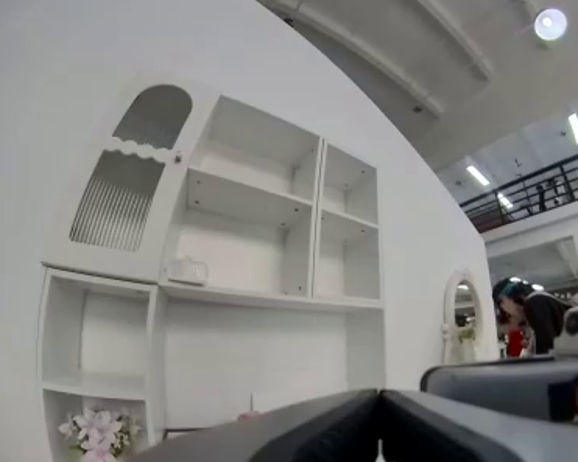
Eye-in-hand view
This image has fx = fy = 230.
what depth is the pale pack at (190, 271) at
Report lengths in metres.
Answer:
0.575 m
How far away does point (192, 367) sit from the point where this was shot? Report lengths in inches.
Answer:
27.4 in
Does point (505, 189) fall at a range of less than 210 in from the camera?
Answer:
yes
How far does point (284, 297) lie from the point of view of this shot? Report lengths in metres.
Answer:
0.649 m
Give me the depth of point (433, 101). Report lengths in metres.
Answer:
4.083 m
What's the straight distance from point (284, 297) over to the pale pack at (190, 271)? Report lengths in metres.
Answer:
0.249 m
